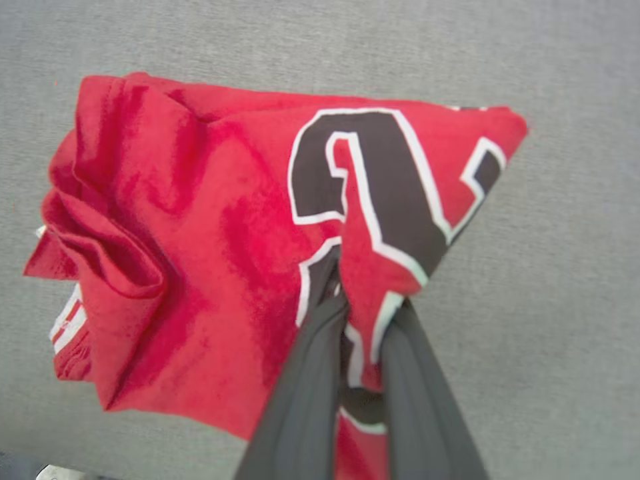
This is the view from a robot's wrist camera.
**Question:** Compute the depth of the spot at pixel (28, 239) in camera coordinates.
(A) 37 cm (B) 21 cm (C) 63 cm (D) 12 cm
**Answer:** (B)

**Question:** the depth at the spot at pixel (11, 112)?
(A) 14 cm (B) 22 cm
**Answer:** (B)

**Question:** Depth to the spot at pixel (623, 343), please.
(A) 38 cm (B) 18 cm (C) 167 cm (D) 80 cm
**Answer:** (B)

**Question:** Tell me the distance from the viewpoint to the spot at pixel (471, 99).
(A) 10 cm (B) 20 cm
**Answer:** (B)

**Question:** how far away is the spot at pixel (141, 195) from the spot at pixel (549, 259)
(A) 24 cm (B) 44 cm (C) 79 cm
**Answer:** (A)

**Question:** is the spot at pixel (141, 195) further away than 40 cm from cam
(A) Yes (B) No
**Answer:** (B)

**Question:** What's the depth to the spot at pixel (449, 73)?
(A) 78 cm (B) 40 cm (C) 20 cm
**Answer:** (C)

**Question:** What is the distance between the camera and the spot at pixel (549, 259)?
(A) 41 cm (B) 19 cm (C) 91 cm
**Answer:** (B)

